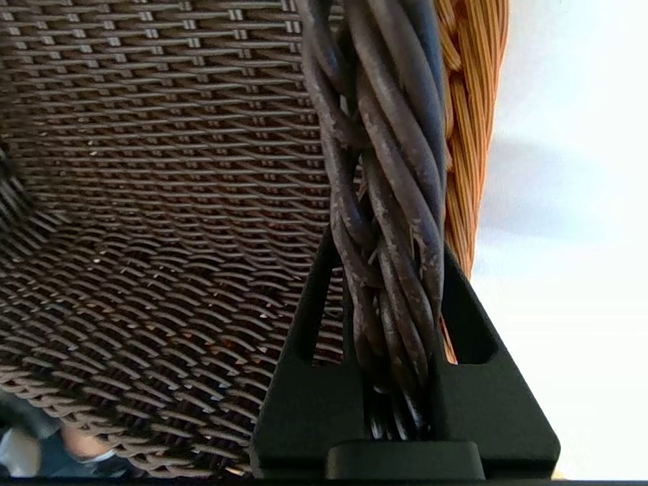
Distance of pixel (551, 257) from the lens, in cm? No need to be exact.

25 cm

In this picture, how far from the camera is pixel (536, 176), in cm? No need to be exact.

24 cm

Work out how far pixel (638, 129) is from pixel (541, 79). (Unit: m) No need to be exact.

0.05 m

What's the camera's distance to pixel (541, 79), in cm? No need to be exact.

21 cm

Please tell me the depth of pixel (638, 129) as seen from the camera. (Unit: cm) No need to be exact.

21 cm

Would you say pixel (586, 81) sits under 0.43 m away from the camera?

Yes

